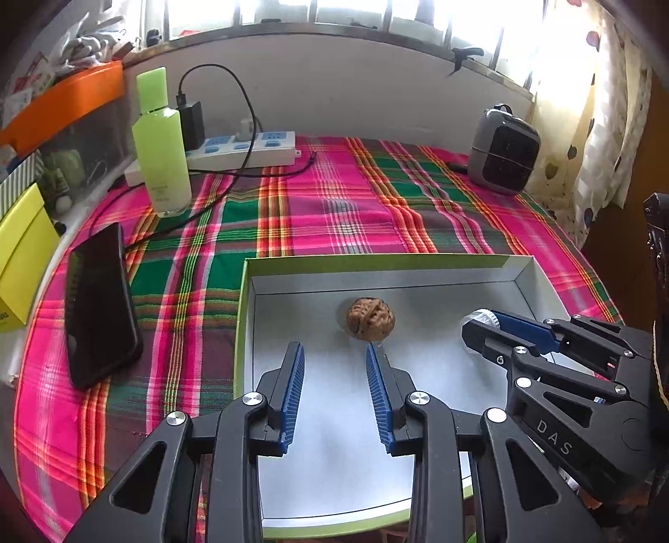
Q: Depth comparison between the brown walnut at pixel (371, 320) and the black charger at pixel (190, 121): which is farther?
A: The black charger
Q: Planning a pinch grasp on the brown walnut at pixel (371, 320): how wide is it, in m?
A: Approx. 0.028 m
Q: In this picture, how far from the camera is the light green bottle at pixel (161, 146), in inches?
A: Approx. 6.6 in
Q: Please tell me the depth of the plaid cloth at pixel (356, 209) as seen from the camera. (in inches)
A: Approx. 9.6 in
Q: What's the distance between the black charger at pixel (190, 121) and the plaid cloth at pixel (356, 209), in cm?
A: Approx. 24.5 cm
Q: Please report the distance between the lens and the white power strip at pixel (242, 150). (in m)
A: Approx. 0.277 m
